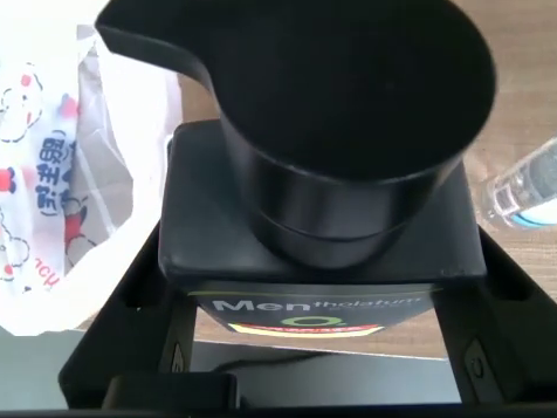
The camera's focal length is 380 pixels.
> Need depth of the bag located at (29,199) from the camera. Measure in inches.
Approximately 16.0 inches.
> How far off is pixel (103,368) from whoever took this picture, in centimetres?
Approximately 6.9 centimetres.
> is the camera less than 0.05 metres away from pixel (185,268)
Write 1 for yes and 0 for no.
0
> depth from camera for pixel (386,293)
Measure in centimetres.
Approximately 8.0 centimetres.
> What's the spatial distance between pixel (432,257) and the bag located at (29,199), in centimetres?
Approximately 44.7 centimetres.
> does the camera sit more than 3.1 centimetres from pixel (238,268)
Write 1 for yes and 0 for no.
1
